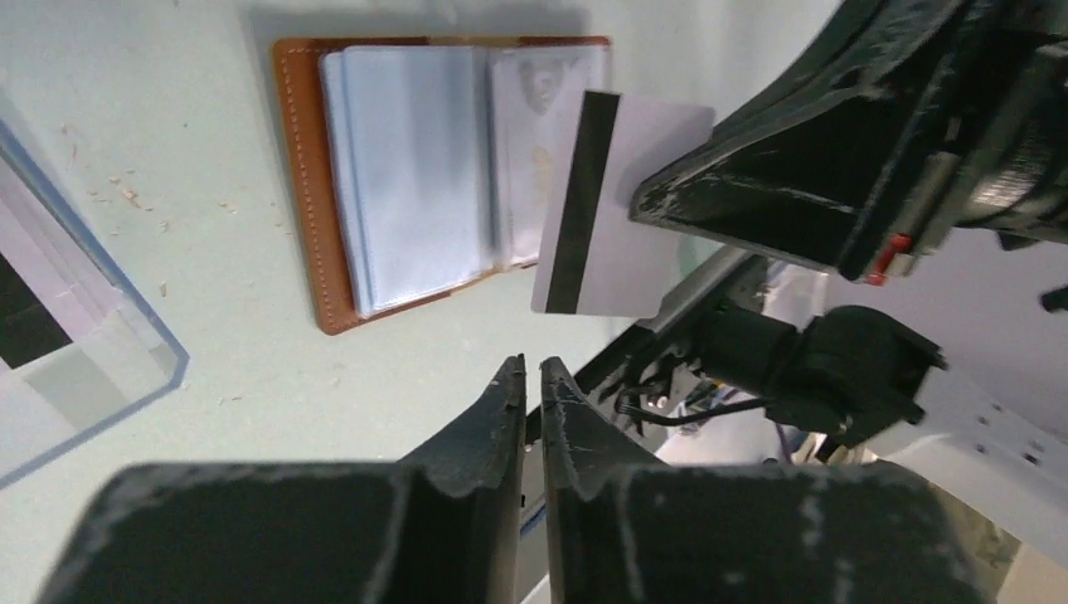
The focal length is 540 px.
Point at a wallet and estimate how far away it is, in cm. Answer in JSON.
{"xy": [425, 166], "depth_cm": 21.0}
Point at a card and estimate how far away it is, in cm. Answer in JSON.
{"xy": [610, 257], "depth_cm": 20.5}
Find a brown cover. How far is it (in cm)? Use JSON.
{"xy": [299, 50], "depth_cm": 16.8}
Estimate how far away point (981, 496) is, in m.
0.324
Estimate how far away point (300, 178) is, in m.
0.181
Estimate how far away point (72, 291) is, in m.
0.149
